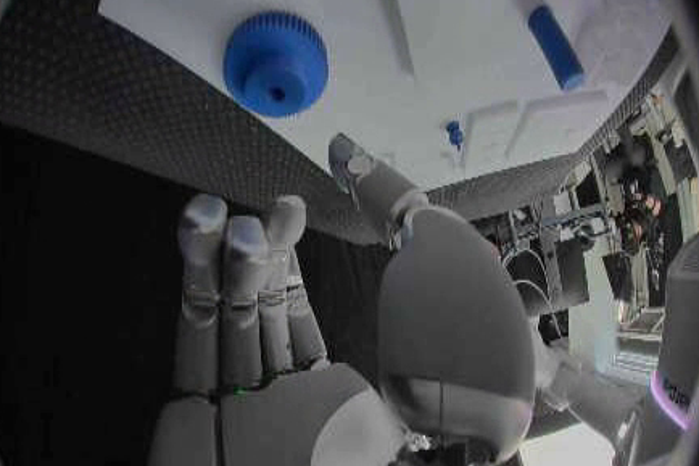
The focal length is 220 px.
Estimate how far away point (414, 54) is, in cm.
9.7
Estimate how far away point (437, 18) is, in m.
0.076
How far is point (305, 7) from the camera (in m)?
0.081
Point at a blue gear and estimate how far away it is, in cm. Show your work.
Location: (276, 63)
Edge pixels: (275, 13), (275, 116)
Size in the image = 116 - 13 = 103 px
Real size ≈ 4.5 cm
Depth = focal length · real size / size in the image = 220 · 4.5 / 103 = 9.6 cm
